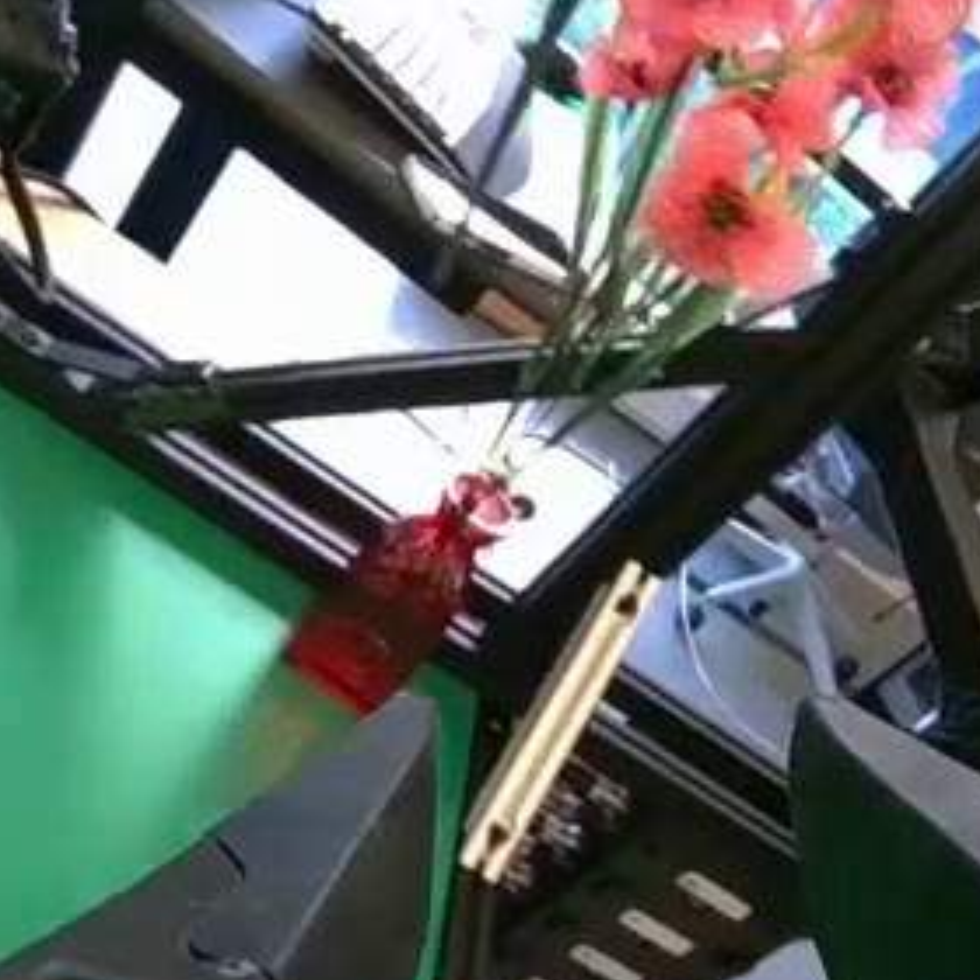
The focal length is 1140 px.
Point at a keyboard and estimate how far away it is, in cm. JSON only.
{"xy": [411, 40], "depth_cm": 94.4}
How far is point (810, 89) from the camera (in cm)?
26.0
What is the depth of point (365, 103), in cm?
84.4
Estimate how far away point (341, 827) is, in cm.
7.7
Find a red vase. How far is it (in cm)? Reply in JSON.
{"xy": [372, 628], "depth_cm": 50.6}
